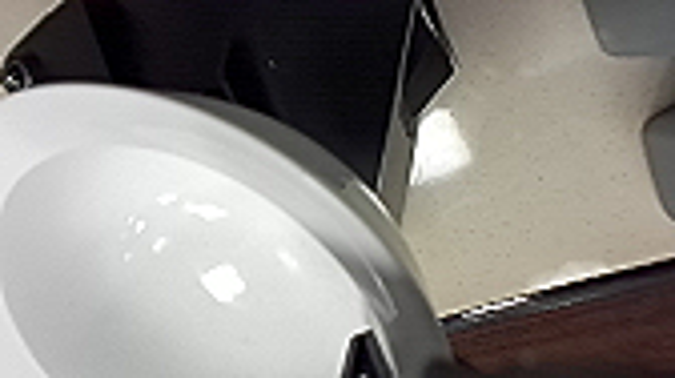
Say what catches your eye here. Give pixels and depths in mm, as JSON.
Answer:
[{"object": "pale bowl", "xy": [174, 251], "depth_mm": 158}]

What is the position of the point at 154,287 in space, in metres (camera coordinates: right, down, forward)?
(-0.081, 0.044, 0.162)

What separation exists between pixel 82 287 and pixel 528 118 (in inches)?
27.32

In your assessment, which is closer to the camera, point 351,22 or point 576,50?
point 351,22

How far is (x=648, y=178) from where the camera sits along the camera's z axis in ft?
2.086

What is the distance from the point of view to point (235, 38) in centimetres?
44.9

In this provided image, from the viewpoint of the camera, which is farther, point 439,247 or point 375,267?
point 439,247

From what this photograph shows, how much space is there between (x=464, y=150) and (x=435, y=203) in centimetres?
11.8

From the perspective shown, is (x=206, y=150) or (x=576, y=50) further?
(x=576, y=50)

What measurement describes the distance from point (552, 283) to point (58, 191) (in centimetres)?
81.4

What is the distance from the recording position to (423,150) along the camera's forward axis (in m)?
0.718

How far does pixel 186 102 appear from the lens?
0.349 ft

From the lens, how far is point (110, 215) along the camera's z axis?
15.3cm

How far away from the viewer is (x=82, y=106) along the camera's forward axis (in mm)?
113

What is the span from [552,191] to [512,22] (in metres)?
0.312

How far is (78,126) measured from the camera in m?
0.119

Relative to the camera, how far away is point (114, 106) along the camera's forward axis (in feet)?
0.357

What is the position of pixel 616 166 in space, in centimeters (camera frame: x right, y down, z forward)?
(49.3, -3.9, 63.9)
